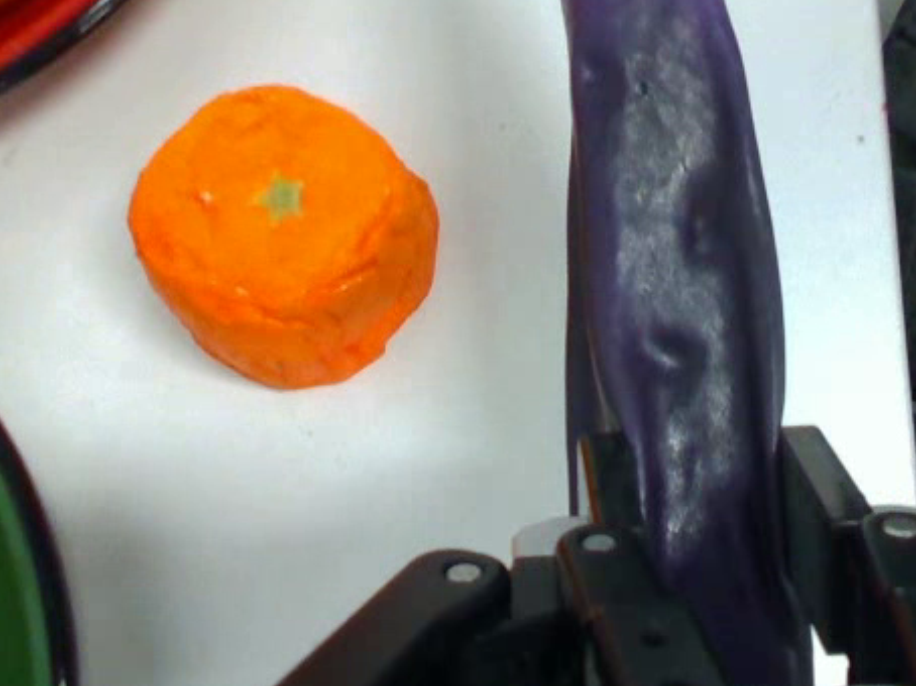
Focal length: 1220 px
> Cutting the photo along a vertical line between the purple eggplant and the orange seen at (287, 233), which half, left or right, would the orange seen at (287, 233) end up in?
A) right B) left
B) left
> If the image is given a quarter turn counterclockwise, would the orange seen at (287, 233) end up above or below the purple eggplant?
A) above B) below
B) below
